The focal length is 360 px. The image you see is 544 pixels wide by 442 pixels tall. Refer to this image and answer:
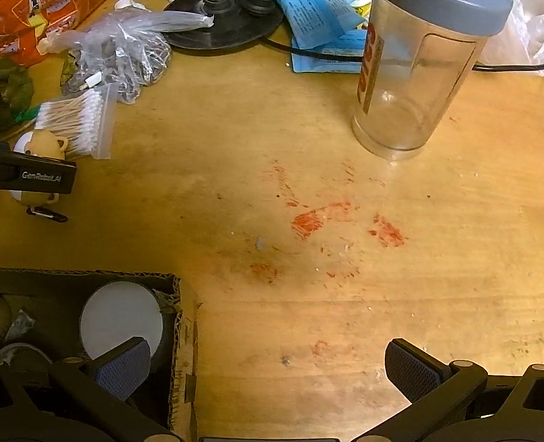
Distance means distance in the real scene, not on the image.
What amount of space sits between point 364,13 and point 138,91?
0.843ft

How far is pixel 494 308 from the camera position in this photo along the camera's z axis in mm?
246

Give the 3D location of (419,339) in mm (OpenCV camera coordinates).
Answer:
(108, 85, 239)

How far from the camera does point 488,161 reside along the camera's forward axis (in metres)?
0.304

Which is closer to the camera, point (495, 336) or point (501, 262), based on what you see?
point (495, 336)

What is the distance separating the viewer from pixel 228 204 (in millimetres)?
286

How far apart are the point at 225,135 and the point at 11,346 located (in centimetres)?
25.5

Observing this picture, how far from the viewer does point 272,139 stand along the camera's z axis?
0.312m

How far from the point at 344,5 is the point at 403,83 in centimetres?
17.5

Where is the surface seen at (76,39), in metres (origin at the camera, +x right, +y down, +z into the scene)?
(-0.215, -0.208, 0.324)

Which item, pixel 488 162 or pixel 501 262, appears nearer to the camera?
pixel 501 262

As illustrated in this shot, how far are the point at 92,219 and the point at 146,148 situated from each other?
8.1 centimetres

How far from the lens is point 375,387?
226 millimetres

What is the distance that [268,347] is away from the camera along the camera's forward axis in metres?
0.240

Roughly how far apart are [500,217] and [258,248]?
0.219 metres

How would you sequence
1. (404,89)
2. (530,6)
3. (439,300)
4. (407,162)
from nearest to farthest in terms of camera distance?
(404,89) < (439,300) < (407,162) < (530,6)

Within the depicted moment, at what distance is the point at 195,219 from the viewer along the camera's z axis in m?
0.281

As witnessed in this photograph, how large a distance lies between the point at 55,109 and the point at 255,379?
0.317 meters

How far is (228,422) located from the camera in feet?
0.711

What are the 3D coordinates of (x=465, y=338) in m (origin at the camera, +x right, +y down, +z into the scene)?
(0.148, 0.087, 0.237)

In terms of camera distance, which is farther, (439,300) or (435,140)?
(435,140)

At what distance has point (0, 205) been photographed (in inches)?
11.58

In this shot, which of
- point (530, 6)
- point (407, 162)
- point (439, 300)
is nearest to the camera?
point (439, 300)
